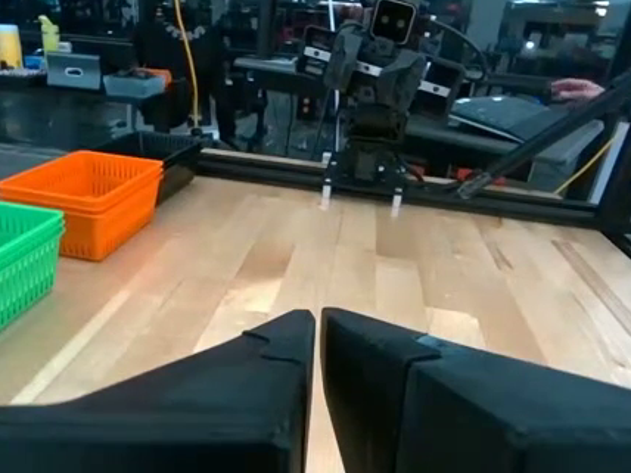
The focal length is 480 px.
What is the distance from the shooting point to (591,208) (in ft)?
2.56

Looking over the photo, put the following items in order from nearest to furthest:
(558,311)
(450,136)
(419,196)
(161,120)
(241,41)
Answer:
(558,311) → (419,196) → (450,136) → (161,120) → (241,41)

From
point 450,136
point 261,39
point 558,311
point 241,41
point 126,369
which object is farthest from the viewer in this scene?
point 241,41

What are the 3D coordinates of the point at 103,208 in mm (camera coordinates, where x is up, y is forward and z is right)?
(28, 460, -212)

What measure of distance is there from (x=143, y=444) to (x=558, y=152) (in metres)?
1.00

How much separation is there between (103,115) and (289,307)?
313.0 centimetres

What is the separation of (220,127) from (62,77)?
1.24 m

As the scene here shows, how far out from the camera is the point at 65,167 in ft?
1.76

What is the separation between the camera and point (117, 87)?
1777mm

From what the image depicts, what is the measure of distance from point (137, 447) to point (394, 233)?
0.64m

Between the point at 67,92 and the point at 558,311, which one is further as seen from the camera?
the point at 67,92

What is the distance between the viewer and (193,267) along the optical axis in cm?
50.0

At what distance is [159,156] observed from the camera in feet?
2.42

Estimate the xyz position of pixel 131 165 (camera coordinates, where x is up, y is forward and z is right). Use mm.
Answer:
(87, 570, -226)

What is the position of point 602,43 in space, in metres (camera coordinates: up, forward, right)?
(1.155, 3.029, 1.706)

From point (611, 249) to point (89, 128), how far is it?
323.2 centimetres

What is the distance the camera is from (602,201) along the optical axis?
2.455ft

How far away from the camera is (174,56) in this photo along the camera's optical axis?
2.36m

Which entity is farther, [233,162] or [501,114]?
[501,114]

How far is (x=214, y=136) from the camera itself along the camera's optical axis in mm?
2942

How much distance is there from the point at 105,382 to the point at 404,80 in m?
0.43

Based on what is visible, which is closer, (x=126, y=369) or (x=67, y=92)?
(x=126, y=369)

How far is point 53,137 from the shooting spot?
10.504 ft
